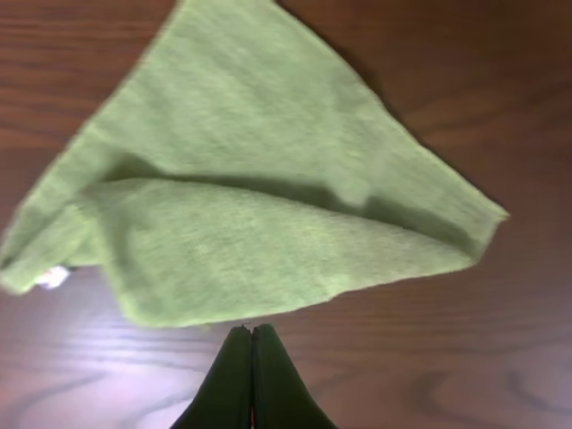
The distance from the camera to the point at x=215, y=225 is 27 cm.
The distance between the camera and the point at x=347, y=337 comes out to 31 cm.
From the lens, the point at x=43, y=61 is about 27 cm away.
The nearer to the camera, of the point at x=455, y=396 and the point at x=285, y=231, is the point at x=285, y=231.
